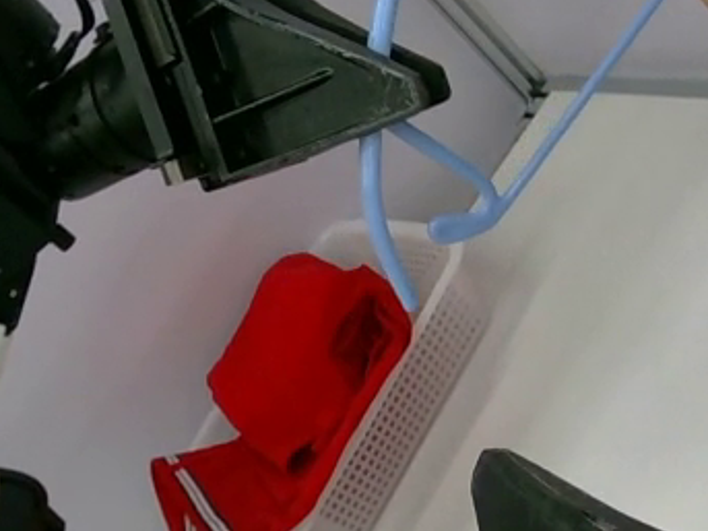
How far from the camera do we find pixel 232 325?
0.96 meters

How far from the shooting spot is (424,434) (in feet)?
2.66

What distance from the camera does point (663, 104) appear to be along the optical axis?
0.85 metres

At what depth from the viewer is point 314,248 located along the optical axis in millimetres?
980

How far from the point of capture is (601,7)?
0.85 m

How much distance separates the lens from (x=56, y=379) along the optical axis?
86.7cm

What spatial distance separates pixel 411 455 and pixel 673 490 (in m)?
0.27

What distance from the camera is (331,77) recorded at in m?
0.29

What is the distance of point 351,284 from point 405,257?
3.39 inches

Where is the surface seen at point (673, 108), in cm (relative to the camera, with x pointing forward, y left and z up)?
(84.0, -30.6, 14.9)

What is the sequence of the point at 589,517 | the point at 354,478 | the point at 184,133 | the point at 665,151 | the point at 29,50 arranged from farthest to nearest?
the point at 665,151
the point at 354,478
the point at 29,50
the point at 184,133
the point at 589,517

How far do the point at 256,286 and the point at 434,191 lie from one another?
0.26m

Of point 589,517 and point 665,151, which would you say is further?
point 665,151

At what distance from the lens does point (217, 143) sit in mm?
307

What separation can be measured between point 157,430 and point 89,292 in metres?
0.19

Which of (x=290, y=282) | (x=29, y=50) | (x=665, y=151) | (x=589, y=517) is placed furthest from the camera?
(x=290, y=282)

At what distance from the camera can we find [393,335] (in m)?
0.74

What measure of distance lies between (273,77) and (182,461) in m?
0.62

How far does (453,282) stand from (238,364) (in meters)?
0.28

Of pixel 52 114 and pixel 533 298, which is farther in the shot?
pixel 533 298

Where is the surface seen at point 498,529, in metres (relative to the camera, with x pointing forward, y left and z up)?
(0.138, -0.025, -0.045)

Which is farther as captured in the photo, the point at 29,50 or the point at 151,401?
the point at 151,401

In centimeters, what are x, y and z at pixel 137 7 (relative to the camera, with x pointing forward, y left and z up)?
(30.9, 8.2, 9.7)
